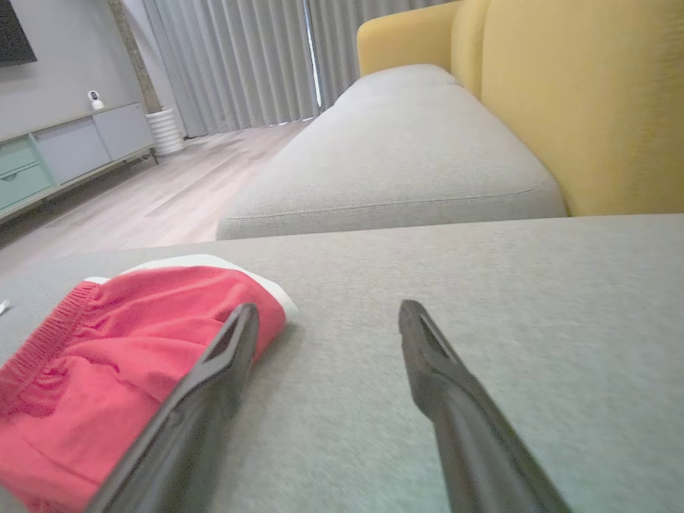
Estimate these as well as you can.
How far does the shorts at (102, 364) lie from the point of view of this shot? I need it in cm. 17.6 cm
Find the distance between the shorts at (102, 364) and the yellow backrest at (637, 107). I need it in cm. 54.5 cm
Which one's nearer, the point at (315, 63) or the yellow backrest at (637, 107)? the yellow backrest at (637, 107)
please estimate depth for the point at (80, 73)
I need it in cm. 260.9 cm
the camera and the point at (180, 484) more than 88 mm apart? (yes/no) no
